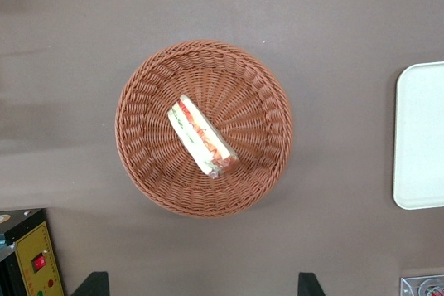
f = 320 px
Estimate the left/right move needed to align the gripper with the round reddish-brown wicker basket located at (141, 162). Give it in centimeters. Left by 14.2 centimeters
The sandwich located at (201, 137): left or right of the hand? Left
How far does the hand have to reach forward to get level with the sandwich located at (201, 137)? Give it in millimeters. 340 millimeters
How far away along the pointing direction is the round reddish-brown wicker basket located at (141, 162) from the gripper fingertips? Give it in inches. 16.1 inches
